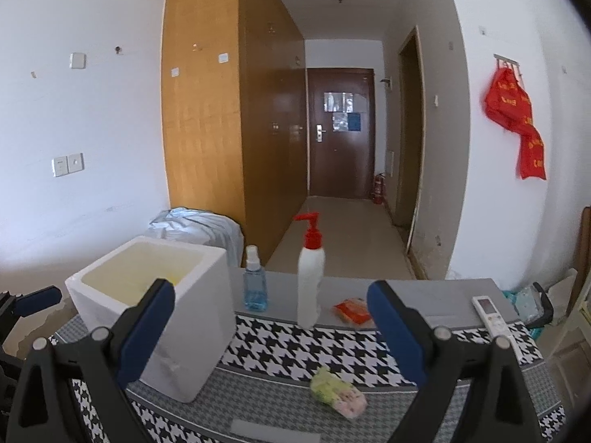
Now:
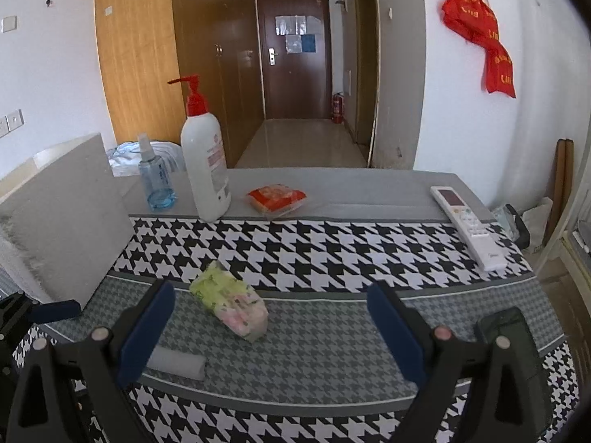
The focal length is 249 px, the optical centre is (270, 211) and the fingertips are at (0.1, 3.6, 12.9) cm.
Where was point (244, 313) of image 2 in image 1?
[352, 404]
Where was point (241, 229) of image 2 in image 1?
[333, 337]
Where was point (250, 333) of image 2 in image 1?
[355, 417]
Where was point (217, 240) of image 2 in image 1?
[315, 346]
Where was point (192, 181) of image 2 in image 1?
[299, 298]
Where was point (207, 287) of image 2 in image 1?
[325, 388]
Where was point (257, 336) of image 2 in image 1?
[356, 418]
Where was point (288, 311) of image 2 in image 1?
[374, 400]
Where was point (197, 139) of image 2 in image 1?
[313, 269]
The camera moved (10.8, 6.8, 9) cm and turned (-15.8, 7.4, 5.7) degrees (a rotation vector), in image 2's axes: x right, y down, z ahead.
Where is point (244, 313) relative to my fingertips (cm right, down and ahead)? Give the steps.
Match in image 1: (352, 404)
Lens distortion: too large to triangulate
Depth ≈ 19.5 cm
Right of the camera ≈ -2.1 cm
Down from the camera ≈ 8.5 cm
Offset = (right, down, depth) − fingertips = (-2.1, 8.5, 19.5) − (0.1, 3.6, 12.9) = (-2.2, 4.9, 6.6) cm
Between the fingers? no
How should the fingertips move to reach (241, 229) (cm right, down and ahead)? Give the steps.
Match in image 1: (333, 337)
Lens distortion: too large to triangulate
Depth ≈ 32.9 cm
Right of the camera = (x − centre x) × depth ÷ focal length = (241 − 270) × 32.9 ÷ 249 = -3.8 cm
Down from the camera = (y − centre y) × depth ÷ focal length = (229 − 211) × 32.9 ÷ 249 = 2.4 cm
Offset = (right, down, depth) − fingertips = (-3.8, 2.4, 32.9) − (0.1, 3.6, 12.9) = (-3.9, -1.2, 20.0) cm
Between the fingers? no
